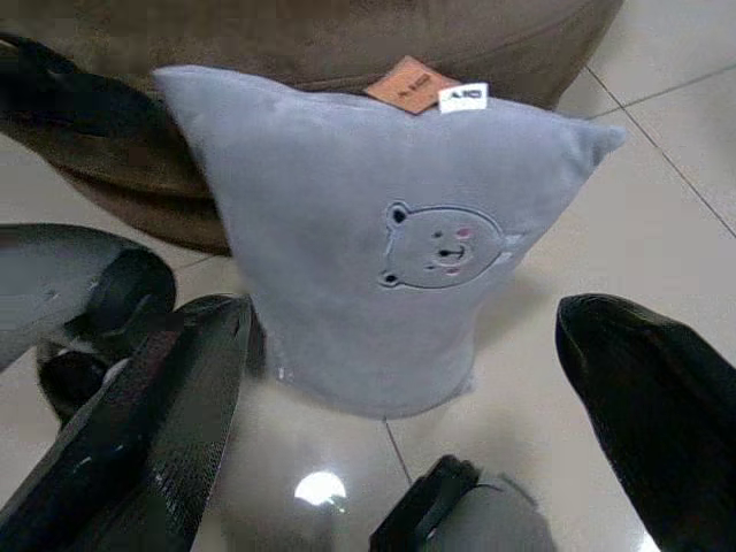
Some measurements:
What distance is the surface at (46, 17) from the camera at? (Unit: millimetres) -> 338 mm
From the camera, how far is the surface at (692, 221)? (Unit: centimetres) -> 66.2 cm
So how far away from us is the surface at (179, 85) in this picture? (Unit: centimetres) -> 29.5 cm
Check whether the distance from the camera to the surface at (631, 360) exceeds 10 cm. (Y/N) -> N
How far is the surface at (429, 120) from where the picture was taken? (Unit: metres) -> 0.270 m
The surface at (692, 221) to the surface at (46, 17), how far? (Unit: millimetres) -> 776 mm
